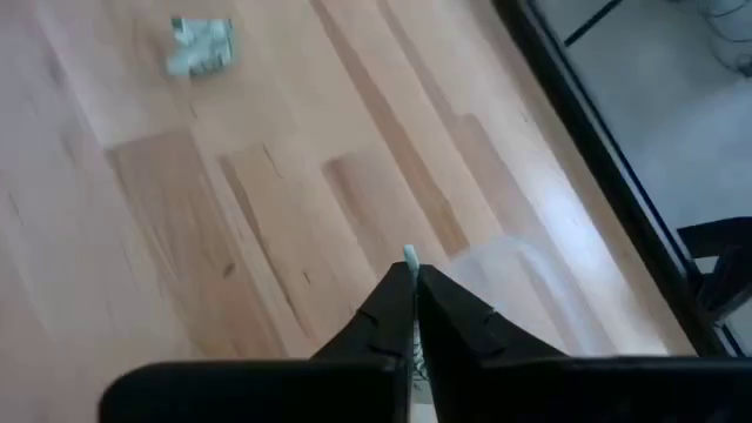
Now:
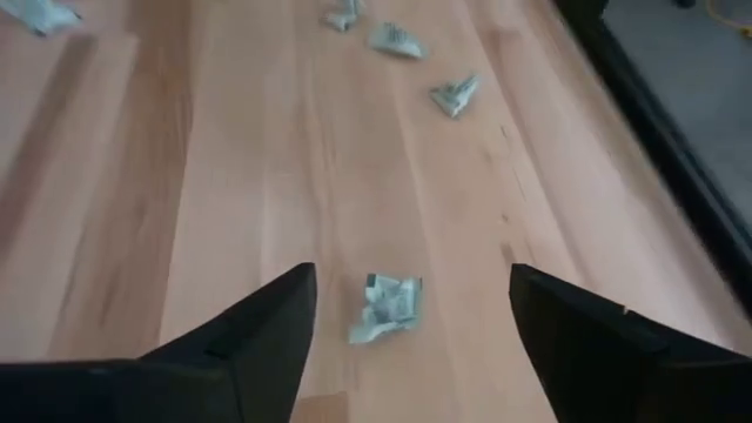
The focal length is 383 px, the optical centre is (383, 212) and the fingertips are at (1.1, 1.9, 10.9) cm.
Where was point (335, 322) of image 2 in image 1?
[151, 63]
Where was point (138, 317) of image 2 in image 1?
out of view
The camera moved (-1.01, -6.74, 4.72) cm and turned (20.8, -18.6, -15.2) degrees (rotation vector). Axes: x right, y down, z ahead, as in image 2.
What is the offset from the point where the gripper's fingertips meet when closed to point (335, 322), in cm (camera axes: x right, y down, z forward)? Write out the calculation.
In image 1: (151, 63)
Lens distortion: small
Without the rotation = (151, 63) rotated by (-20.8, 18.6, 15.2) degrees = (329, 186)
Disparity in y = 186 - 322 = -136 px
Pixels from centre = 186 - 212 = -26 px
Depth = (focal length * move down - pixels from centre * move ahead) / disparity = (383 * (-6.74) - (-26) * 4.72) / (-136) = (-2581.42 - (-122.72)) / (-136) = -2458.7 / (-136) = 18.1 cm
Right of the camera = (x - centre x) * depth / focal length = (335 - 383) * 18.1 / 383 = -2.3 cm
Down from the camera = (y - centre y) * depth / focal length = (322 - 212) * 18.1 / 383 = 5.2 cm
From the fingertips = (right, down, depth) - fingertips = (-2.3, 5.2, 18.1) - (1.1, 1.9, 10.9) = (-3.4, 3.3, 7.2) cm
Between the fingers? no
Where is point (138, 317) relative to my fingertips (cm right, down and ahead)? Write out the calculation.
In image 1: out of view, so can't triangulate
Depth ≈ 17.3 cm
Right of the camera = (x - centre x) * depth / focal length = (138 - 383) * 17.3 / 383 = -11.1 cm
Down from the camera = (y - centre y) * depth / focal length = (317 - 212) * 17.3 / 383 = 4.7 cm
From the fingertips = (right, down, depth) - fingertips = (-11.1, 4.7, 17.3) - (1.1, 1.9, 10.9) = (-12.2, 2.8, 6.4) cm
Between the fingers? no
